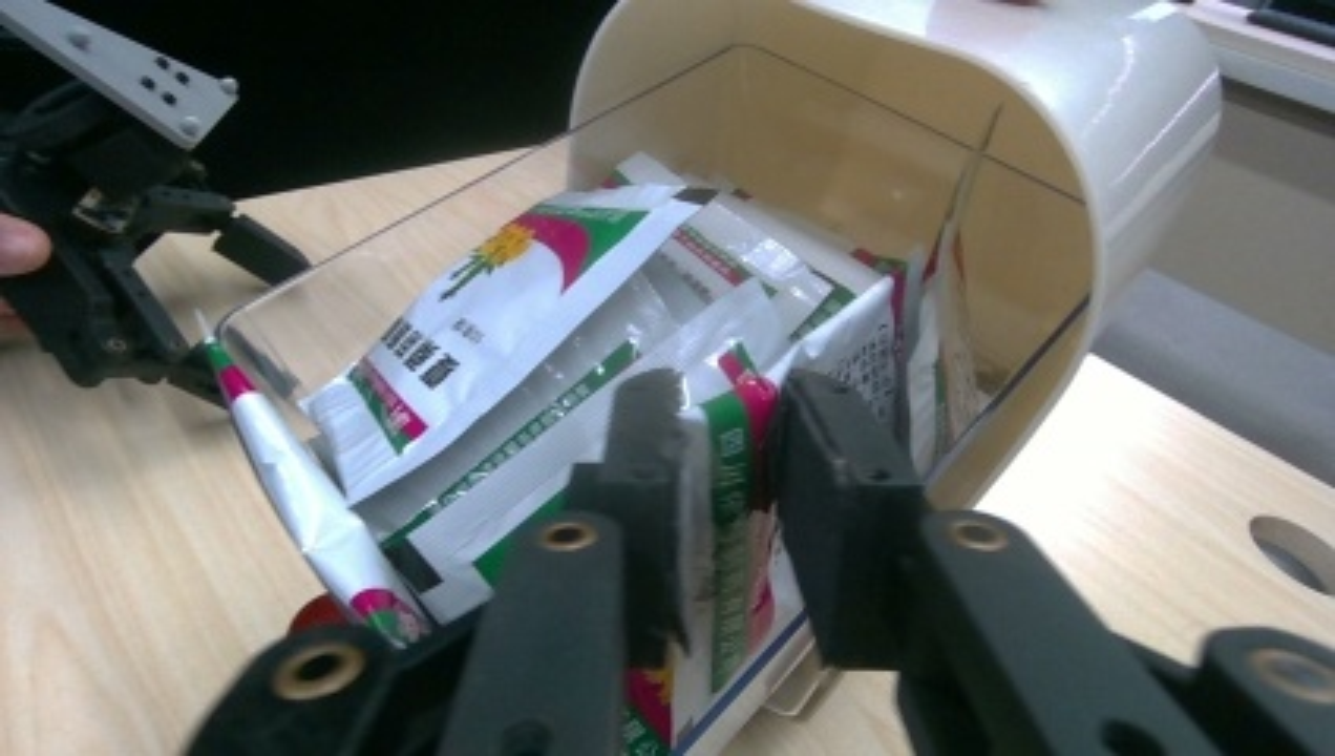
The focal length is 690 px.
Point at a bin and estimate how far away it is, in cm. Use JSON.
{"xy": [1012, 118], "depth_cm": 15.8}
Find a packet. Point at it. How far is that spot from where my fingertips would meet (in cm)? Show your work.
Where the fingertips would meet: pixel (720, 417), depth ≈ 11.2 cm
Packet: pixel (458, 354), depth ≈ 12.8 cm
Forward = object depth - fingertip depth = 12.8 - 11.2 = 1.6 cm
Right of the fingertips ≈ -4.8 cm
Down from the fingertips ≈ -1.1 cm
Distance = sqrt(forward^2 + right^2 + down^2) = sqrt(1.6^2 + (-4.8)^2 + (-1.1)^2) = 5.2 cm
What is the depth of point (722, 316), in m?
0.125
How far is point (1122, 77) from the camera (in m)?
0.131
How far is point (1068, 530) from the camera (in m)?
0.327
